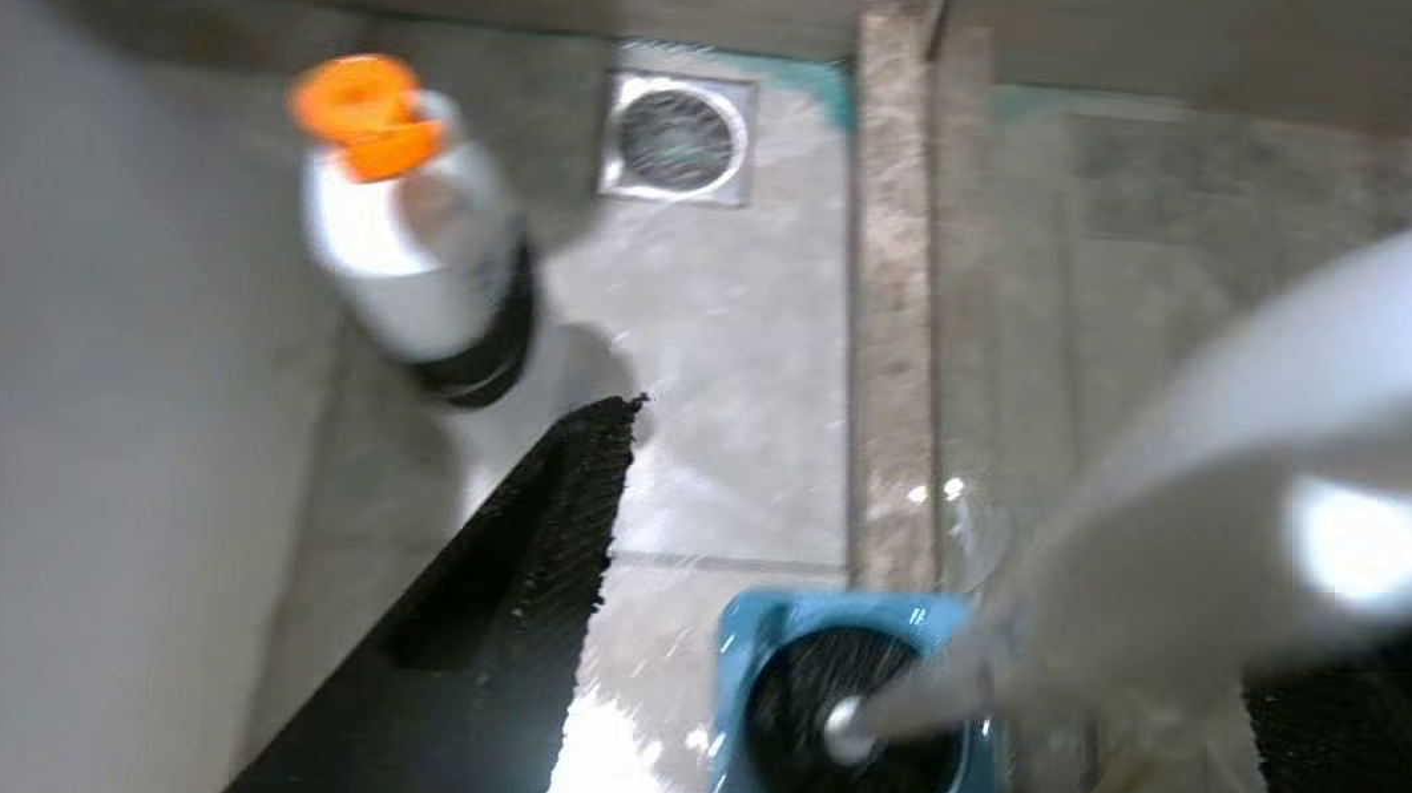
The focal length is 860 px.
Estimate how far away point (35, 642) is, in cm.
30.6
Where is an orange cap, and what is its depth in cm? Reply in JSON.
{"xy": [354, 92], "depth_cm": 25.7}
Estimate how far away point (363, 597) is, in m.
0.461
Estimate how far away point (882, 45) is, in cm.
54.6
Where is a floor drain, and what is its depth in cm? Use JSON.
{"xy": [673, 161], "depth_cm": 56.9}
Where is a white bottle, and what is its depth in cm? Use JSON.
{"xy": [414, 211], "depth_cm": 27.3}
